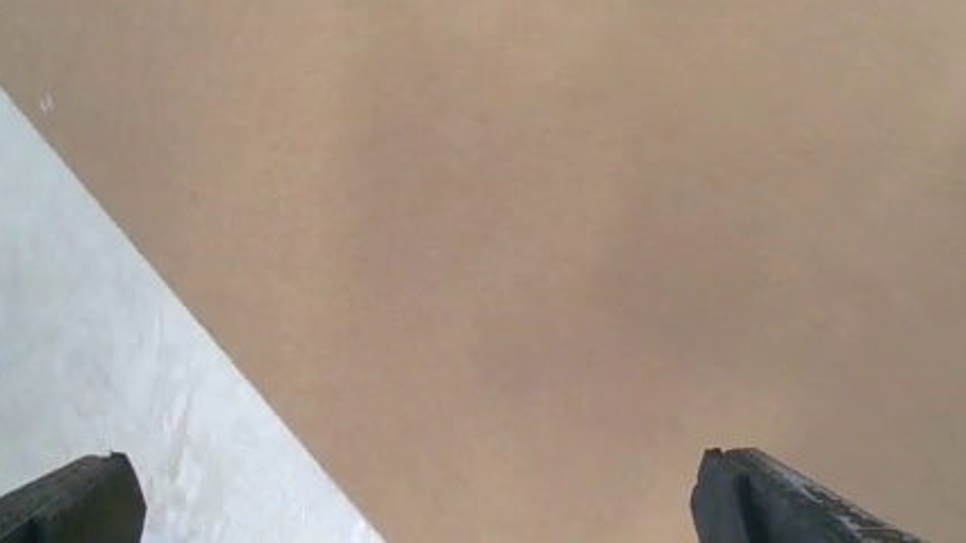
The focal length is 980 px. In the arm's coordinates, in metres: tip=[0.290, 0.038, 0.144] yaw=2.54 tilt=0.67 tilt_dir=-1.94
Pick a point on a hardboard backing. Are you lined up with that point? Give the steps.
Hardboard backing: at (655, 107)
Spot straight below the gripper: (527, 324)
Offset right in the image ≈ 0.033 m
Offset up in the image ≈ 0.059 m
Image right, in the arm's axes = (cos(yaw), sin(yaw)) = (cos(2.54), sin(2.54)) = (-0.824, 0.566)
Image up, in the arm's axes = (-sin(yaw), cos(yaw)) = (-0.566, -0.824)
Move = offset right × image right + offset up × image up = 0.033 × (-0.824, 0.566) + 0.059 × (-0.566, -0.824) = (-0.061, -0.030) m
Target = tip + move = (0.290, 0.038) + (-0.061, -0.030) = (0.229, 0.008) m
Length of the move = √((-0.061)² + (-0.030)²) = 0.068 m
Lined up (within 0.02 m)? 0.068 ≥ 0.02, so no
